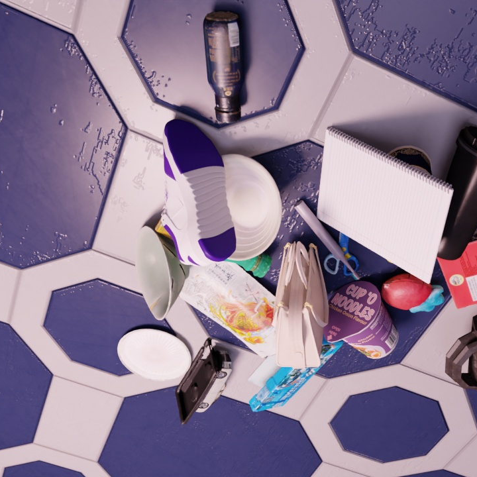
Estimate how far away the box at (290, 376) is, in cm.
128.0
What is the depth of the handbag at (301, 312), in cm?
106.8
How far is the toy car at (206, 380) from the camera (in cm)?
130.9
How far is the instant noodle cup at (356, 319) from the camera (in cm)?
116.7
